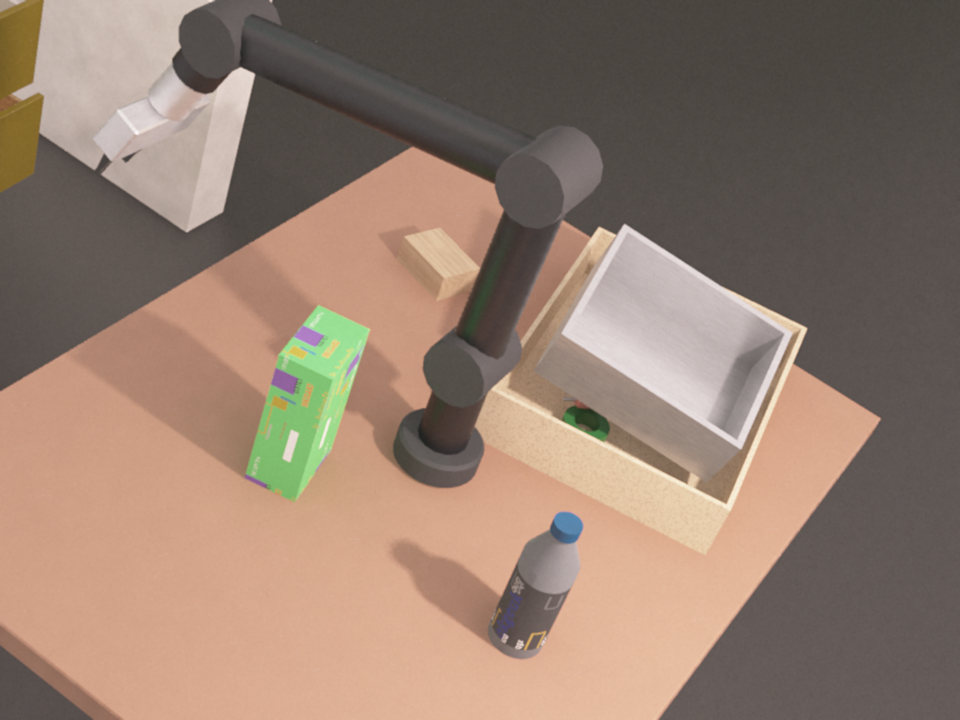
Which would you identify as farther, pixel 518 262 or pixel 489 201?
pixel 489 201

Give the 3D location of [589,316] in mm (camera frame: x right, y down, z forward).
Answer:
(130, -52, 1922)

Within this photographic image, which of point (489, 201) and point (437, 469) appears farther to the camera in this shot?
point (489, 201)

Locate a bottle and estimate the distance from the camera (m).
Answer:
[537,589], 1.562 m

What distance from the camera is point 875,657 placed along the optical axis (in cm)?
281.2

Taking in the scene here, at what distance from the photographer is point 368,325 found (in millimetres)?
1953

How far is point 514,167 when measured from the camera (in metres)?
1.528

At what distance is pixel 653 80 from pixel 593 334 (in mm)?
2374

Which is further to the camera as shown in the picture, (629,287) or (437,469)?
(629,287)

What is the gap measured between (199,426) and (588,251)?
1.948 feet

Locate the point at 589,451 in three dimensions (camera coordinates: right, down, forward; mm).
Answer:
(122, 102, 1805)

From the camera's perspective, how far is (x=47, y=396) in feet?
5.615

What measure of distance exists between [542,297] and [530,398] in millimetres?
209

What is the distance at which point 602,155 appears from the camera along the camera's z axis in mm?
3808

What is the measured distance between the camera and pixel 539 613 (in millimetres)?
1582

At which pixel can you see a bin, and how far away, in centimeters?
[666, 351], 193.7 centimeters

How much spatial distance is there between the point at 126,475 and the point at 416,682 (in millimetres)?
371

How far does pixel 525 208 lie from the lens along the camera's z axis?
1.543 m

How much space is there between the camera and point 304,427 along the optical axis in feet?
5.366
